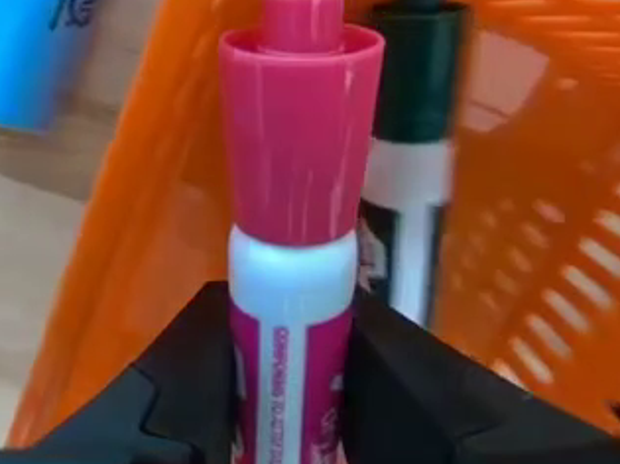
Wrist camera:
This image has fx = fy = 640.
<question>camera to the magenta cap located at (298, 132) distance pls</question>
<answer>About 70 mm.</answer>
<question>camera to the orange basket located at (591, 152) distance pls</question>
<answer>About 146 mm.</answer>
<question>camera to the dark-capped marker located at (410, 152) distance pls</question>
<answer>About 113 mm.</answer>
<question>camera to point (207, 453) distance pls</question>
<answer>About 61 mm.</answer>
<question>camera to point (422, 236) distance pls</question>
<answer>About 119 mm.</answer>
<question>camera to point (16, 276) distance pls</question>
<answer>About 142 mm.</answer>
